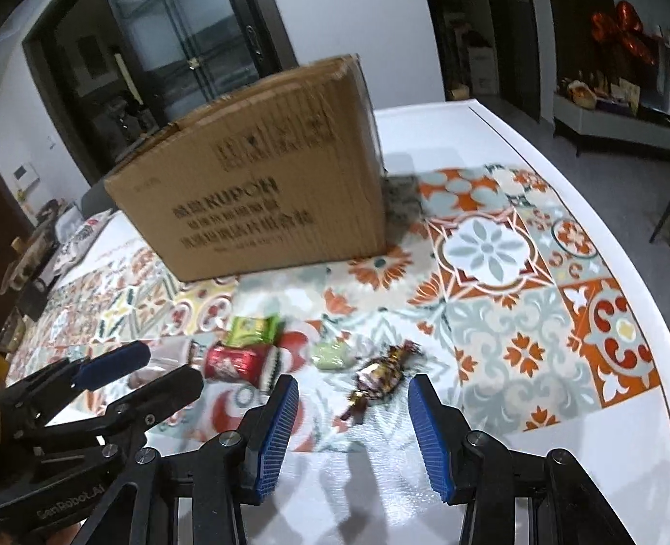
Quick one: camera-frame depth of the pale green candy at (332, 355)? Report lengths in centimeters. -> I'd estimate 18.7 centimeters.
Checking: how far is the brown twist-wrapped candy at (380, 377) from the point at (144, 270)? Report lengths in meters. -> Approximately 0.386 meters.
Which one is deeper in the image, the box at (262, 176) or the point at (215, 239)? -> Looks like the point at (215, 239).
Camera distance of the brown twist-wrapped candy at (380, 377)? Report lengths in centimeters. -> The camera is 16.1 centimeters from the brown twist-wrapped candy at (380, 377).
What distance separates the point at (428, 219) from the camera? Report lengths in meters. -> Depth: 0.267 meters.
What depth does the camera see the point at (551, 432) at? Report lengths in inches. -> 4.6 inches from the camera.
